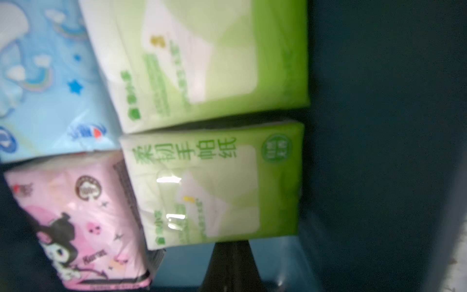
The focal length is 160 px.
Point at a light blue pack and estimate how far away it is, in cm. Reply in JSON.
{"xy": [59, 117], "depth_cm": 5.8}
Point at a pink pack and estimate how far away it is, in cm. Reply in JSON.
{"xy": [73, 193], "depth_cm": 6.9}
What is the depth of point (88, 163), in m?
0.07
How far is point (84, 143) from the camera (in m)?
0.06
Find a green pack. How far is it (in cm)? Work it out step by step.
Location: (216, 183)
Opposite edges: (134, 192), (301, 175)
Apparent size = √((301 − 134)² + (192 − 175)²) = 168 px
Real size ≈ 6.6 cm
Depth = focal length × real size ÷ apparent size = 160 × 6.6 ÷ 168 = 6.3 cm
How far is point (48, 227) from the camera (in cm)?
7.5
